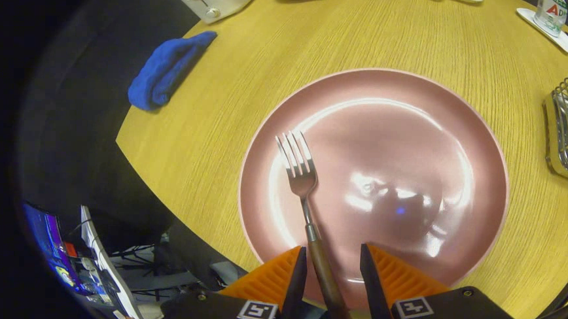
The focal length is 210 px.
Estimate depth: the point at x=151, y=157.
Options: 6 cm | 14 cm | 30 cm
30 cm
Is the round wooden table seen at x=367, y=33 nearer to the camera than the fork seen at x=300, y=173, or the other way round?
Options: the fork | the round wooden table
the fork
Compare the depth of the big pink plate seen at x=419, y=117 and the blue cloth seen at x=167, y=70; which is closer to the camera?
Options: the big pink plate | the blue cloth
the big pink plate
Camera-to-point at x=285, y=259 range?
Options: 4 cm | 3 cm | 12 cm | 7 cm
12 cm
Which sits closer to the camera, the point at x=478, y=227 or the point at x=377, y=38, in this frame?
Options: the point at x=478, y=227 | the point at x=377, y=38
the point at x=478, y=227
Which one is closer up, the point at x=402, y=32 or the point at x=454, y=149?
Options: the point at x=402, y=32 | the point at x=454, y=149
the point at x=454, y=149
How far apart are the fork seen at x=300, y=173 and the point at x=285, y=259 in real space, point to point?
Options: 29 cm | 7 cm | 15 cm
7 cm
